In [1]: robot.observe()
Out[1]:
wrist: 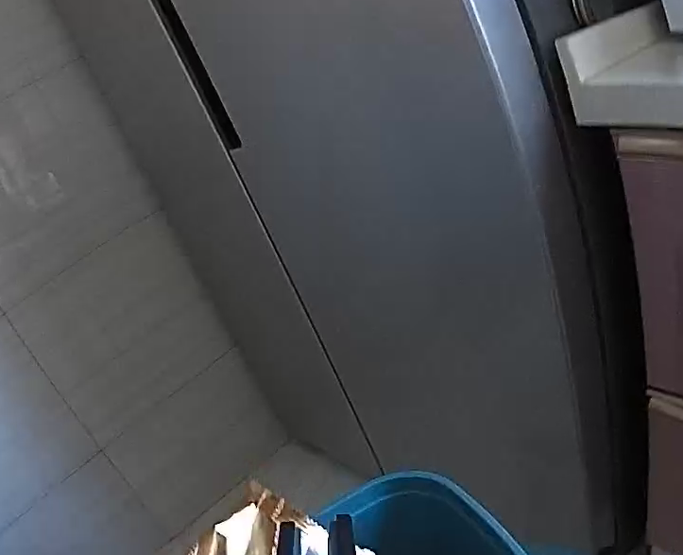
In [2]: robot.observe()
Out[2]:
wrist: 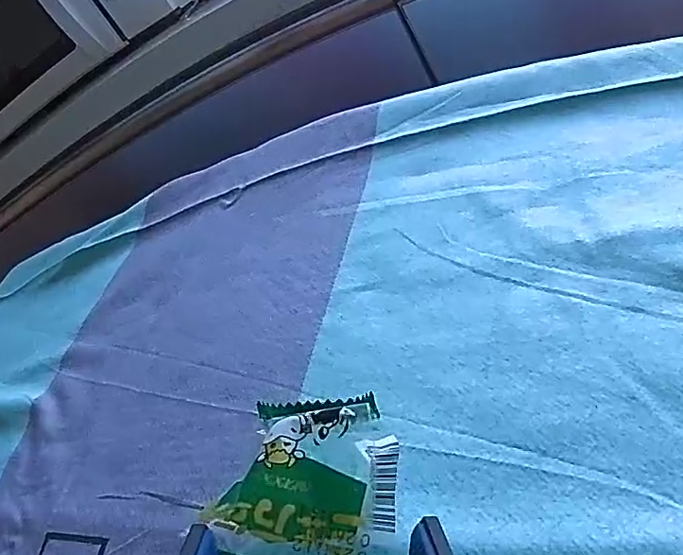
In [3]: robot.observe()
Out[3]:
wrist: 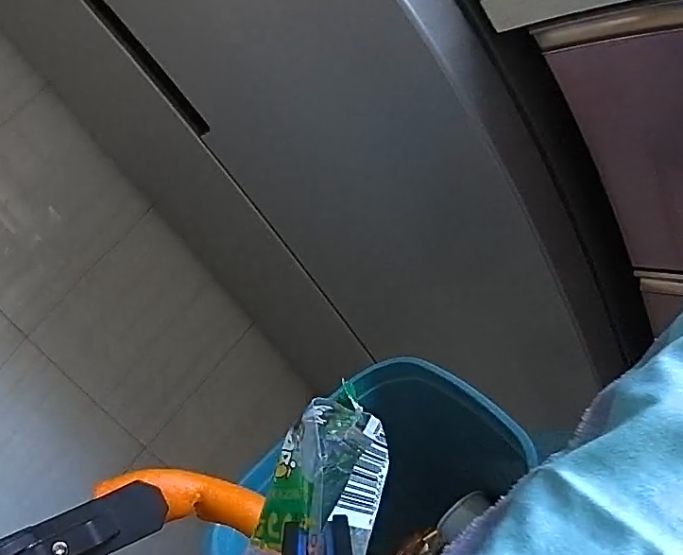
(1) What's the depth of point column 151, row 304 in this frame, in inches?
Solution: 52.1
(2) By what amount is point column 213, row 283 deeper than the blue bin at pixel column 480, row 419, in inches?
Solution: 43.1
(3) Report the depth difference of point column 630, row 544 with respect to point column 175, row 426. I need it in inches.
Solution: -47.2
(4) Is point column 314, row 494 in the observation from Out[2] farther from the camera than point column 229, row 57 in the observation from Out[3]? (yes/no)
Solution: No.
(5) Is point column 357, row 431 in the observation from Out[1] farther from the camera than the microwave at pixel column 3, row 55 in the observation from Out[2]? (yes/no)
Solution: Yes.
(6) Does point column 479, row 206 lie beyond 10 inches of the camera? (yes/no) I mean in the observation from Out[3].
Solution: Yes.
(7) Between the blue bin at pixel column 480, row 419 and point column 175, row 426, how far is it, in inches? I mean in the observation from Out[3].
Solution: 46.5
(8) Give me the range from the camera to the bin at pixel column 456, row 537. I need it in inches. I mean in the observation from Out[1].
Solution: 13.1
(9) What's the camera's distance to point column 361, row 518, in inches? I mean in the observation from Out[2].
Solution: 4.5
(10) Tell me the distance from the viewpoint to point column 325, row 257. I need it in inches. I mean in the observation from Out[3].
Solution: 39.2
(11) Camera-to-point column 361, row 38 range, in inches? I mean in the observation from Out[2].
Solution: 22.0
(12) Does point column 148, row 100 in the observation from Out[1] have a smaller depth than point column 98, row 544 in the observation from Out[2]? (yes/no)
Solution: No.
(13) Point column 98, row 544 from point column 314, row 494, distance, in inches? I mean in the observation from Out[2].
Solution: 4.2
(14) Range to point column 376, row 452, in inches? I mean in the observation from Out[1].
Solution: 45.5
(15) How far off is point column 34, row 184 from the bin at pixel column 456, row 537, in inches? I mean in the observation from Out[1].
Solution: 44.0
